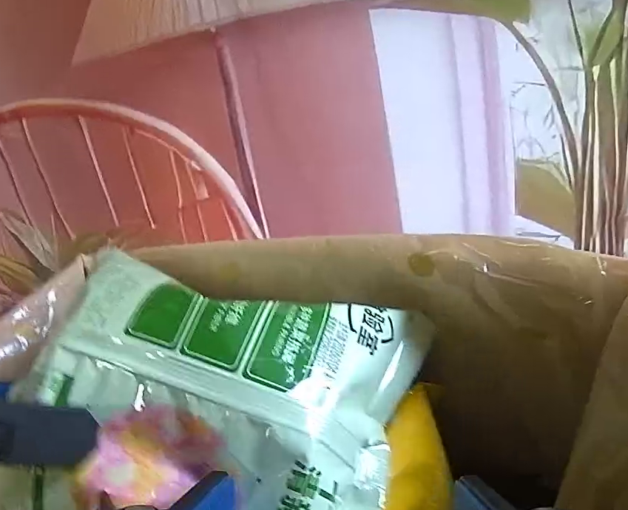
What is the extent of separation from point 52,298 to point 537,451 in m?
0.247

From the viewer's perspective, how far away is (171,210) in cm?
43.7

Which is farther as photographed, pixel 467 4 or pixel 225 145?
pixel 225 145

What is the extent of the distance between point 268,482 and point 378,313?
3.02 inches

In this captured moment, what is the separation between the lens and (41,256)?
466mm

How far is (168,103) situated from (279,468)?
323mm

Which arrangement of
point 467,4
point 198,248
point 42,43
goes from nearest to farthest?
1. point 198,248
2. point 467,4
3. point 42,43

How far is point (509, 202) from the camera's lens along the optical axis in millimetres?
408

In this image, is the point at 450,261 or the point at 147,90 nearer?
the point at 450,261

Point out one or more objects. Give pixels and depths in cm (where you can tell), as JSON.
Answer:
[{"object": "yellow packet", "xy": [414, 474]}, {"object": "printed backdrop", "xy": [274, 119], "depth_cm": 39.4}, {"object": "box", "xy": [569, 341], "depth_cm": 18.4}]

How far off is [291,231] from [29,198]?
0.760 ft

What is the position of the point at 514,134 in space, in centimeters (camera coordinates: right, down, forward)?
(14.5, -9.3, 38.2)

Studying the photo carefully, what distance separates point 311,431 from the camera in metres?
0.140

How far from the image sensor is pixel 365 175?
41.1 centimetres

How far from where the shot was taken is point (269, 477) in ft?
0.443

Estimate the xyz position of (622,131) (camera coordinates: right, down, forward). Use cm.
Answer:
(22.3, -10.0, 35.6)

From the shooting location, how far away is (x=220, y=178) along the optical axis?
0.421 m

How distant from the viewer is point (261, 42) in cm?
36.6
